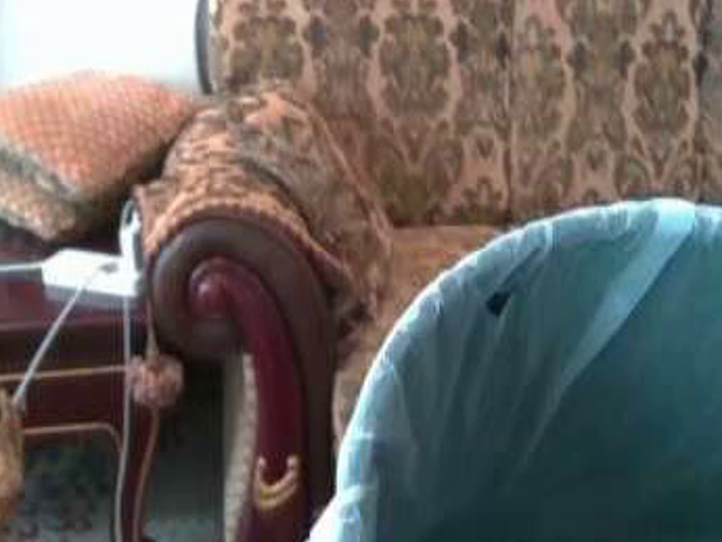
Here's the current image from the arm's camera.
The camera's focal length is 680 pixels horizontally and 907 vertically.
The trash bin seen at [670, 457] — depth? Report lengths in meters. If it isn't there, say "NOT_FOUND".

0.26 m

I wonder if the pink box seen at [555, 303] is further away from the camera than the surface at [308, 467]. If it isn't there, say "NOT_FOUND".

NOT_FOUND

